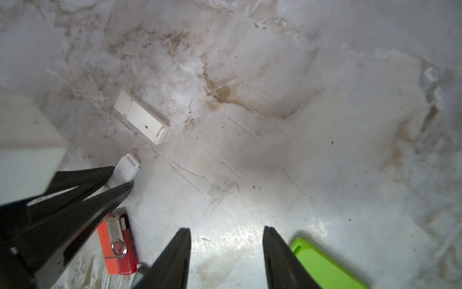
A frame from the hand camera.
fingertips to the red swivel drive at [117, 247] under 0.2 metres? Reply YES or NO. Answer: YES
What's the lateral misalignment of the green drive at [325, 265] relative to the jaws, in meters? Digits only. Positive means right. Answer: 0.067
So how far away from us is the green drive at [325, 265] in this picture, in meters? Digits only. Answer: 0.113
